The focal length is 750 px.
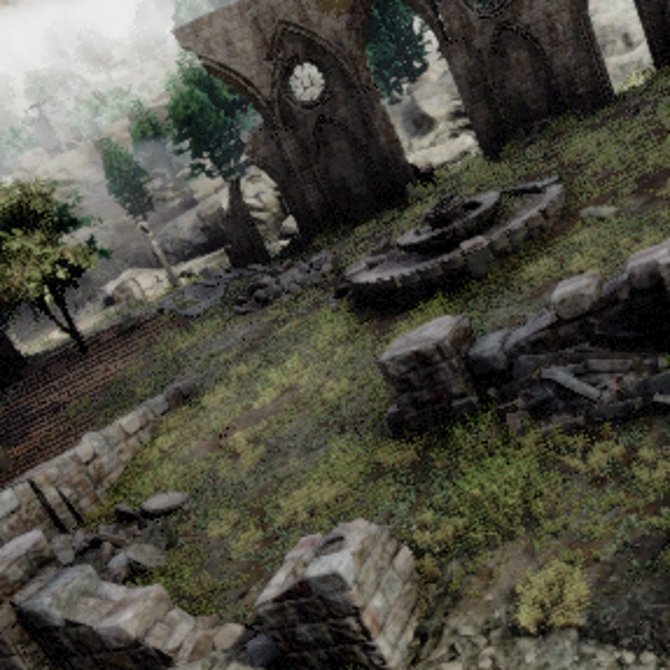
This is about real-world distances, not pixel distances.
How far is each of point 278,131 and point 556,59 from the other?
11572mm

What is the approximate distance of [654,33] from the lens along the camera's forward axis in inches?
1083

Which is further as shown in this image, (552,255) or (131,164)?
(131,164)

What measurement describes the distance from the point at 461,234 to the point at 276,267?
1107cm

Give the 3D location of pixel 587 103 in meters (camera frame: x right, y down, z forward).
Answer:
(9.85, -8.83, 28.78)

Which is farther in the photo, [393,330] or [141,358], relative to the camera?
[141,358]

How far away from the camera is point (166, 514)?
15183 millimetres

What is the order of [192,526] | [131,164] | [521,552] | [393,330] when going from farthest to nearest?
[131,164] > [393,330] > [192,526] > [521,552]

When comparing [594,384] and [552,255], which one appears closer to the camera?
[594,384]

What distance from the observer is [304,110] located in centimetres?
3246

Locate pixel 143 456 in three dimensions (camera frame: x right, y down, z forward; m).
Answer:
(-4.57, 3.05, 18.79)

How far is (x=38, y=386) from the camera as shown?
1258 inches

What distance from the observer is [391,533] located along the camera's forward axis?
28.2 feet

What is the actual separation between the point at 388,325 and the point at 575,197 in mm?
6212

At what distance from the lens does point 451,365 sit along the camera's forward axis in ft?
38.6

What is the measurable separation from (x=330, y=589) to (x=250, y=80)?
28086 mm

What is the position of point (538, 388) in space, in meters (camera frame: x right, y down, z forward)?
(3.16, 0.85, 11.18)

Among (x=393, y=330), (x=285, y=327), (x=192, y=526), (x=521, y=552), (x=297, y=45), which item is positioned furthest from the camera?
(x=297, y=45)

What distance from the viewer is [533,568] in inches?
324

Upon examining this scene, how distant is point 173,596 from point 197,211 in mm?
45241

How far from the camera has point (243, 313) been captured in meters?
26.8

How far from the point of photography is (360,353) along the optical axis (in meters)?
17.7

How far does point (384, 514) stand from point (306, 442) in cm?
416
